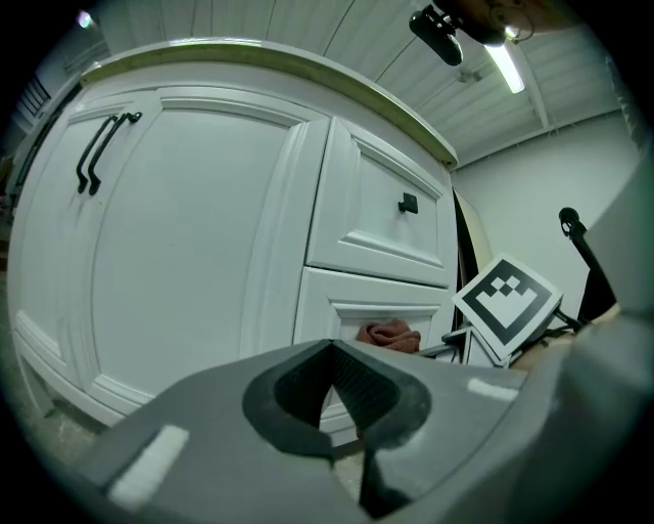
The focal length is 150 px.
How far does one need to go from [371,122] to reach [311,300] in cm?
32.0

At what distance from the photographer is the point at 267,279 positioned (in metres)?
0.14

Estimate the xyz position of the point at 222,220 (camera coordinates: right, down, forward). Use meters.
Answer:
(-0.103, -0.040, 0.130)

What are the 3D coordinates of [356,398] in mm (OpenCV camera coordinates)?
(18, 84, 75)

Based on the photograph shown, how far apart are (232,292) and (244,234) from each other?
5.6cm

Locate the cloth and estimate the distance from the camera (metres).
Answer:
(387, 334), 0.158 metres

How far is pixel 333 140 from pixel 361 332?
0.815 feet

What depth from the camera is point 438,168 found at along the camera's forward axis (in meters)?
0.30

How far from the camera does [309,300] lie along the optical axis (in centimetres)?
15.1

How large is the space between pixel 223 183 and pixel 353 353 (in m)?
0.19

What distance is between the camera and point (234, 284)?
0.13m

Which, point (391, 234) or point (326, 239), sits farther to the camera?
point (391, 234)

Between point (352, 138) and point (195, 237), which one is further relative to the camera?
point (352, 138)

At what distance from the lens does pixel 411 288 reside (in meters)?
0.21

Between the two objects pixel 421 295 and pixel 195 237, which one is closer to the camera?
pixel 195 237

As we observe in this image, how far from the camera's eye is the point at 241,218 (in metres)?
0.14

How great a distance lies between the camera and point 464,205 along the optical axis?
1.56 meters

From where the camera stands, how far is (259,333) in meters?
0.13
